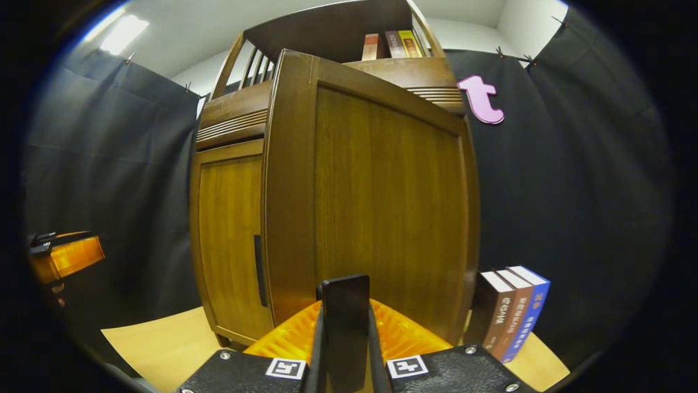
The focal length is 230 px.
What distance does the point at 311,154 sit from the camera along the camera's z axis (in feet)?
0.55

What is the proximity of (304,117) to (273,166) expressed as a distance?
0.05 meters

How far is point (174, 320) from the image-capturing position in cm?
51.0

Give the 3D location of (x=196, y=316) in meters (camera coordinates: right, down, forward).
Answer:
(-0.597, 0.542, 0.586)

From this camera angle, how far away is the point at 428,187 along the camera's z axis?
0.788ft

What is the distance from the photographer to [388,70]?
344 mm

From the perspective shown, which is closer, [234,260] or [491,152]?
[234,260]

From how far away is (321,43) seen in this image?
0.66 meters

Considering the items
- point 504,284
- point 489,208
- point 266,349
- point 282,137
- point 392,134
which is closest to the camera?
point 266,349

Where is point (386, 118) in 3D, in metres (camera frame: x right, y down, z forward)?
(0.040, -0.092, 0.216)

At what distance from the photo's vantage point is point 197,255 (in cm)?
40.5

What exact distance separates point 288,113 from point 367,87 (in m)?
0.10

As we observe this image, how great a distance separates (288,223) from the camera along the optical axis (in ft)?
0.50

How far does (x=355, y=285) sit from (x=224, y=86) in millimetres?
671

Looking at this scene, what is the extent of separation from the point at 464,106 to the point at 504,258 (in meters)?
0.73

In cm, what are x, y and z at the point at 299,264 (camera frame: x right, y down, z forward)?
(-3.6, 5.7, 15.3)

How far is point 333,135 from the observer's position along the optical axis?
0.597 feet

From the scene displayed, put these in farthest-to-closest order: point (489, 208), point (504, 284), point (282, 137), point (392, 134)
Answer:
point (489, 208), point (504, 284), point (392, 134), point (282, 137)

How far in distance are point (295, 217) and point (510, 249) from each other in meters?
0.89

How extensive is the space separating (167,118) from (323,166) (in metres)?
1.30

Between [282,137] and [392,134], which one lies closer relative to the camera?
[282,137]

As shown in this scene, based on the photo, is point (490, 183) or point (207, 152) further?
point (490, 183)

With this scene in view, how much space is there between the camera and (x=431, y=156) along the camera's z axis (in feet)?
0.82
